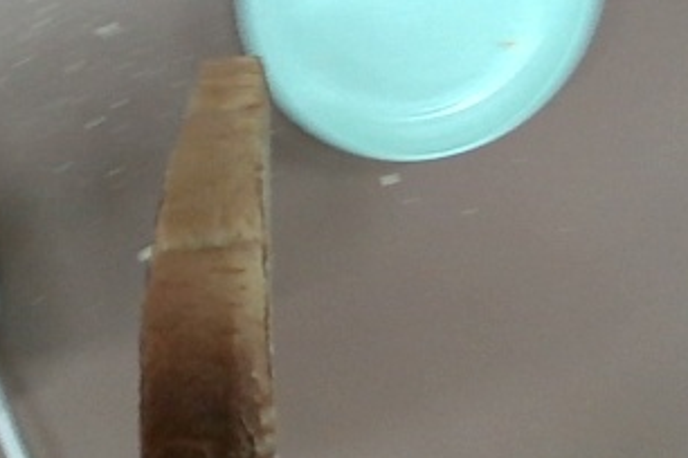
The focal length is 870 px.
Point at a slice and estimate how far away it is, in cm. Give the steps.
Position in the image: (207, 342)
Edges: (142, 313), (270, 313)
Span in pixels = 270 - 142 = 128 px
Physical span ~ 1.9 cm
Distance from the camera = focal length * physical span / span in pixels = 870 * 1.9 / 128 = 12.9 cm
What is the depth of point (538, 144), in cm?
53.2
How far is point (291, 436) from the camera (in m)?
0.577
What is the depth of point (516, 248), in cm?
55.4
